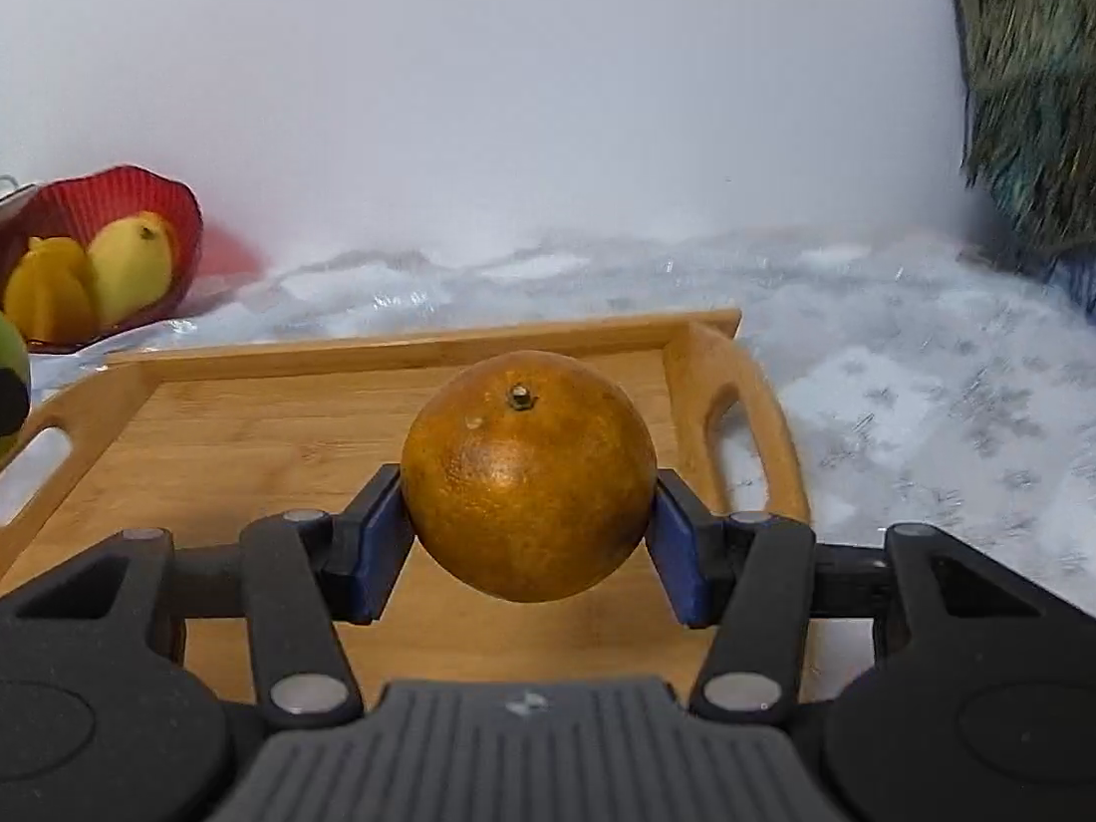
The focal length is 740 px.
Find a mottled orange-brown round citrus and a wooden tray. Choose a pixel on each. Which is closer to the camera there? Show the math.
Mottled orange-brown round citrus: at (529, 459), depth ≈ 12.0 cm
Wooden tray: at (186, 441), depth ≈ 35.9 cm
Comparison: 12.0 < 35.9
Closer to the camera: mottled orange-brown round citrus
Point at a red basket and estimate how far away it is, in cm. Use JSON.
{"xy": [70, 207], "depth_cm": 63.8}
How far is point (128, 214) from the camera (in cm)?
63.5
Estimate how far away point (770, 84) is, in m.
0.630
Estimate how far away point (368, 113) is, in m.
0.663
